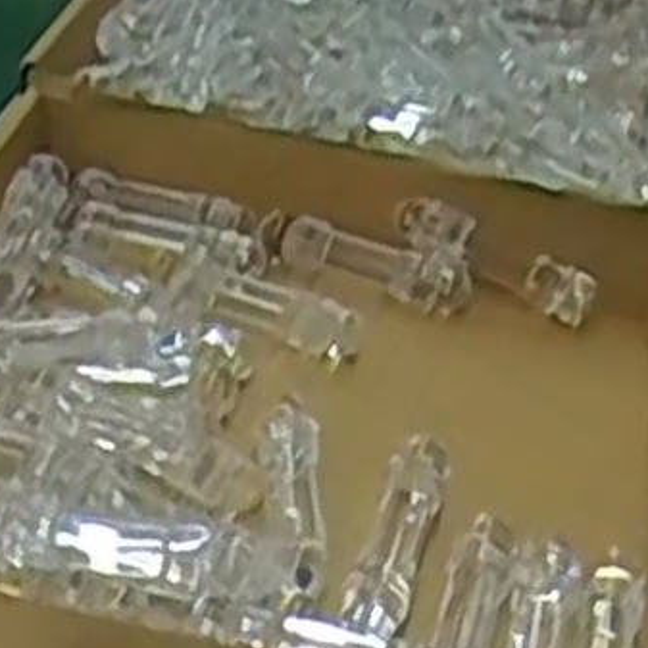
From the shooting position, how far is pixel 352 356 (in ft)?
2.084

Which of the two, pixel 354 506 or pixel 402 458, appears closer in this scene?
pixel 402 458

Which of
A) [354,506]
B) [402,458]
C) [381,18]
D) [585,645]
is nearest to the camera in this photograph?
[585,645]

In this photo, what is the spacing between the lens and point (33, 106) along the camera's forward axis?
0.668 m

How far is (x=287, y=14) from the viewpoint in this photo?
80.0cm

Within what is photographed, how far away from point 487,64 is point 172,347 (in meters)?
0.279

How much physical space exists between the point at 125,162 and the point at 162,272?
7.2cm

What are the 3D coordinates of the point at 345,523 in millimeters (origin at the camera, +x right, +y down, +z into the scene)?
(9, 82, 617)

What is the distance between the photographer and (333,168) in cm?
66.6

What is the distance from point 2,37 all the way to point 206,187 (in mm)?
333

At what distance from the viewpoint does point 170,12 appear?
74.8cm

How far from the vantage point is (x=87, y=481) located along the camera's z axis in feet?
1.634

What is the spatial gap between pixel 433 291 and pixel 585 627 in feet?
0.669

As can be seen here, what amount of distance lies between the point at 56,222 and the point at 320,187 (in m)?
0.117

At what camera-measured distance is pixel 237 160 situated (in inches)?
26.57

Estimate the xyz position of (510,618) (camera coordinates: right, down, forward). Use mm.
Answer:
(66, 104, 527)

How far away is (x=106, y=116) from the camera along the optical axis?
26.91 inches

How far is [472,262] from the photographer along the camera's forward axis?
660 millimetres

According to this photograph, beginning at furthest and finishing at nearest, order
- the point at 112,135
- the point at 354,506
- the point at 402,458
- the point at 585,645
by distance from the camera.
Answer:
the point at 112,135, the point at 354,506, the point at 402,458, the point at 585,645

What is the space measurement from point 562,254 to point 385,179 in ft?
0.276

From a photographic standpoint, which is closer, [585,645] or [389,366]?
[585,645]

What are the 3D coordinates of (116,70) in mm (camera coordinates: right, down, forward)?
(-104, -127, 752)
